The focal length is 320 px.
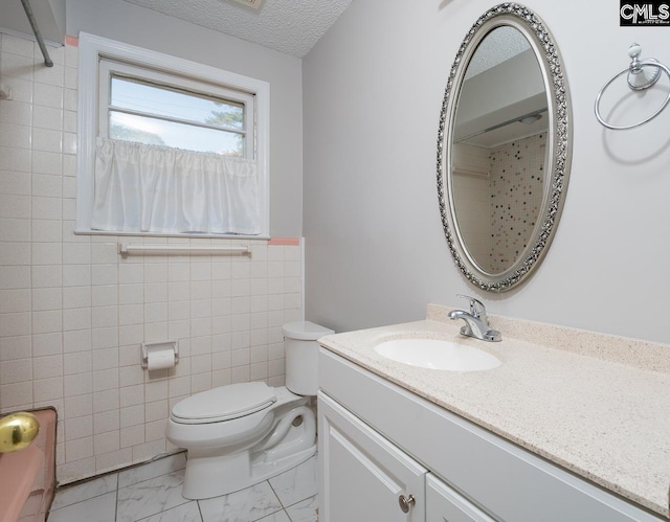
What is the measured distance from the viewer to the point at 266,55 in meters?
2.11

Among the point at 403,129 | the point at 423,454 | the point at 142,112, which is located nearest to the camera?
the point at 423,454

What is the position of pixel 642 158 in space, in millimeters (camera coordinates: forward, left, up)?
(736, -711, 237)

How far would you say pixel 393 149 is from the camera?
4.74 ft

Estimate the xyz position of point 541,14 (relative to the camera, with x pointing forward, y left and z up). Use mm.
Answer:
(917, -596, 712)

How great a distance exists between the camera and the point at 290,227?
2.21m

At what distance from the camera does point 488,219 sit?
42.5 inches

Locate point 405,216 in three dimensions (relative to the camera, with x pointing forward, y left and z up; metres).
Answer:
(1.38, -0.31, 0.20)

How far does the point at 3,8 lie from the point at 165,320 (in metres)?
1.56

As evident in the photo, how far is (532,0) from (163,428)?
8.13ft

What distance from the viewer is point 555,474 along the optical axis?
1.44 ft

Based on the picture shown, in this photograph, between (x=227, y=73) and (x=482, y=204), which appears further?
(x=227, y=73)

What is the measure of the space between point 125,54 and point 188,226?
0.96 m

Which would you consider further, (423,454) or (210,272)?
(210,272)

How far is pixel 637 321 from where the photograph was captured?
75 cm

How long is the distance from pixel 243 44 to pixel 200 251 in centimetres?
135

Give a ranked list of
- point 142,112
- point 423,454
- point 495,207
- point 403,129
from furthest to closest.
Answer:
point 142,112
point 403,129
point 495,207
point 423,454

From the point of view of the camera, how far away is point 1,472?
3.49 ft

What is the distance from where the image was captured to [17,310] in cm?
150

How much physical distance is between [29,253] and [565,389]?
2130mm

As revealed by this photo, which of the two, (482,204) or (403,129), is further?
(403,129)

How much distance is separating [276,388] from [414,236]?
121cm

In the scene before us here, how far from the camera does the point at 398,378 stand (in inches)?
28.0
